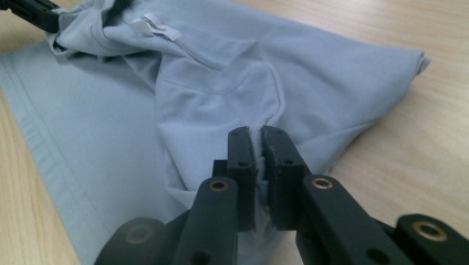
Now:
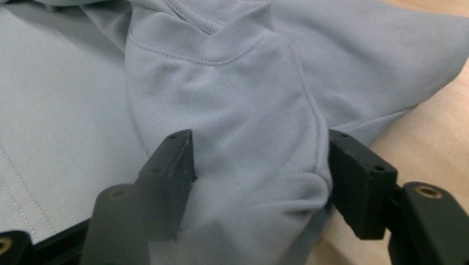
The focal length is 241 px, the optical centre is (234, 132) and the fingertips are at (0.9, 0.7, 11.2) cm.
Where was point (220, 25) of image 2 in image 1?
[226, 62]
